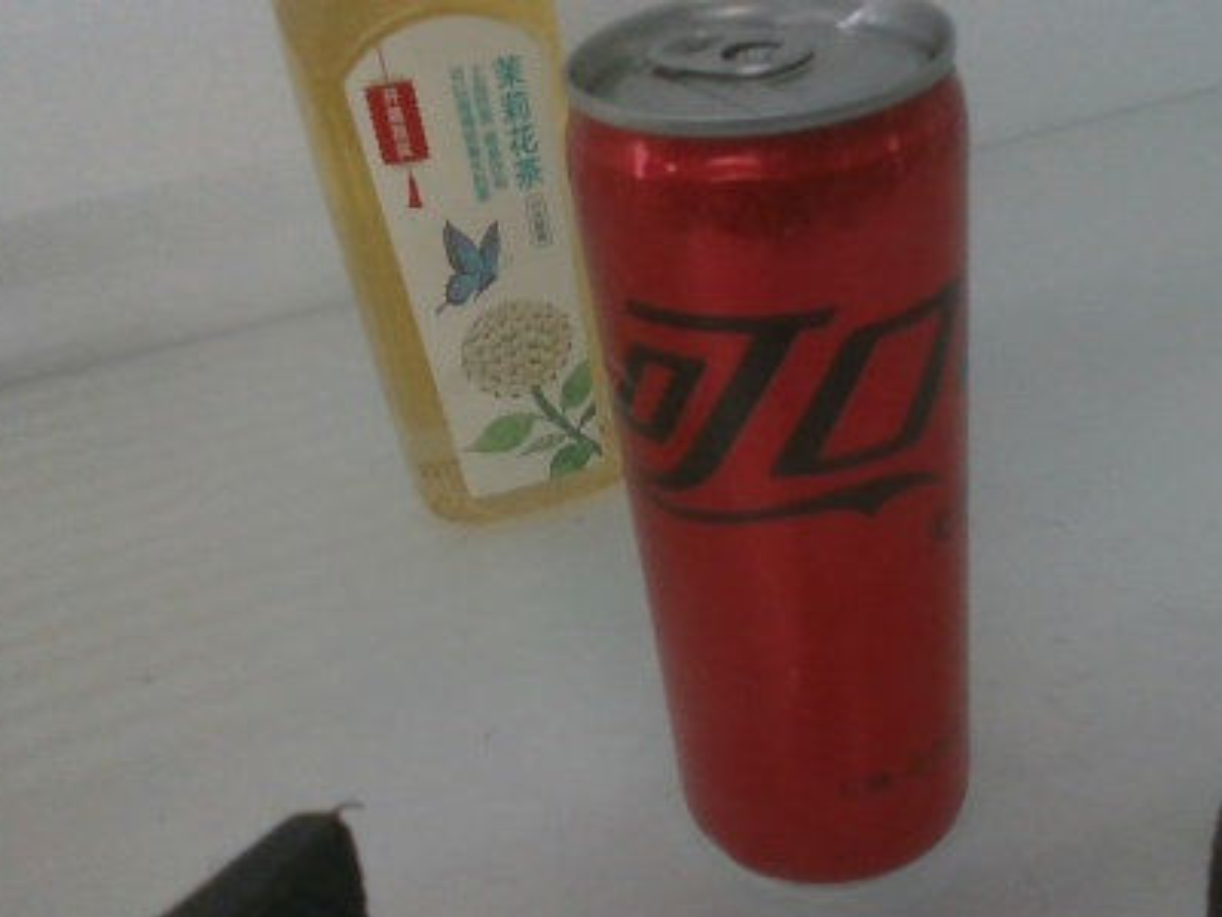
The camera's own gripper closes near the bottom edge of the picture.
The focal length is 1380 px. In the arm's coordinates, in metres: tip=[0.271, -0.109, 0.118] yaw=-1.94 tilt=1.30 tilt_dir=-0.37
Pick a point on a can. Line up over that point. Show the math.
Can: at (798, 432)
Going straight down, the gripper lands: below the image
Offset right in the image ≈ 0.006 m
Offset up in the image ≈ 0.088 m
Image right, in the arm's axes = (cos(yaw), sin(yaw)) = (cos(-1.94), sin(-1.94)) = (-0.361, -0.933)
Image up, in the arm's axes = (-sin(yaw), cos(yaw)) = (0.933, -0.361)
Move = offset right * image right + offset up * image up = 0.006 * (-0.361, -0.933) + 0.088 * (0.933, -0.361) = (0.080, -0.037) m
Target = tip + move = (0.271, -0.109) + (0.080, -0.037) = (0.351, -0.146) m
Distance to move = sqrt(0.080^2 + (-0.037)^2) = 0.088 m
Lined up to begin with (within 0.02 m)? 0.088 >= 0.02, so no
